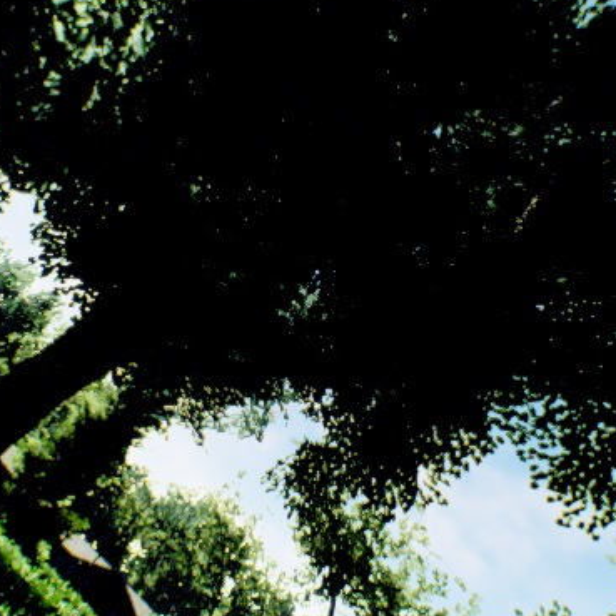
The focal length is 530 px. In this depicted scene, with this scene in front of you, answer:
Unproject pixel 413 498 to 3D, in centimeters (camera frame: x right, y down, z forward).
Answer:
(353, 629, 1840)

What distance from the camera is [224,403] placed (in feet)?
85.9

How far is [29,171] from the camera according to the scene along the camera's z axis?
737 inches

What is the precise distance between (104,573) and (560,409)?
6799 cm

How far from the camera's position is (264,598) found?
223ft

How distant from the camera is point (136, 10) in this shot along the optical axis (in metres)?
11.9

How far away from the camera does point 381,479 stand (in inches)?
759

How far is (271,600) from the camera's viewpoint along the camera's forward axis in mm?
68291

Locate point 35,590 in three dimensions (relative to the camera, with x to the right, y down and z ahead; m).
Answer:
(-11.78, 12.11, 24.16)

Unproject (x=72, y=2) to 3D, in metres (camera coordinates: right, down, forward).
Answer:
(-4.75, -6.18, 10.35)

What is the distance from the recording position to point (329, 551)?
41.8 m

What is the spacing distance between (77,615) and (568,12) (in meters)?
29.8

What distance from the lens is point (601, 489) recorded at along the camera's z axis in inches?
613

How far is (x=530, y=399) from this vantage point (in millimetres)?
17065
